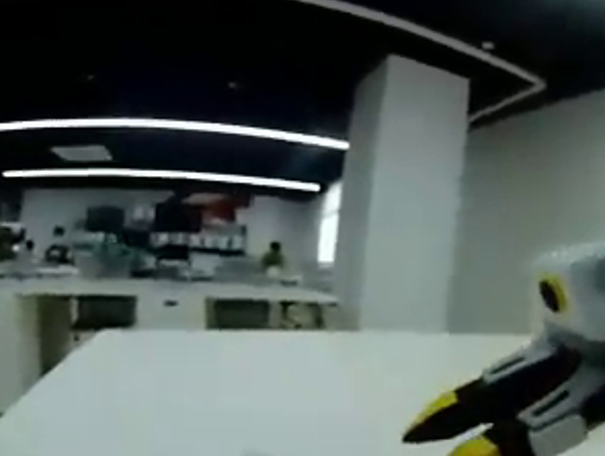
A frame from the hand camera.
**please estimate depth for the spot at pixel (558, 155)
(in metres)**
3.07 meters

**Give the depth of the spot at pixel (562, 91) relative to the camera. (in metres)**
3.10 meters

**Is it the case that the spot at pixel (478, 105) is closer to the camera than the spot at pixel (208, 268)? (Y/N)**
Y

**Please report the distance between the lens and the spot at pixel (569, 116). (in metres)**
3.02 meters

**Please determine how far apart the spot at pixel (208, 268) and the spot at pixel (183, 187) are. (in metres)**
1.50 meters

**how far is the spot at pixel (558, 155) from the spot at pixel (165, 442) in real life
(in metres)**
3.55 meters

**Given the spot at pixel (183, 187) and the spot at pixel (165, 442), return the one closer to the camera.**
the spot at pixel (165, 442)

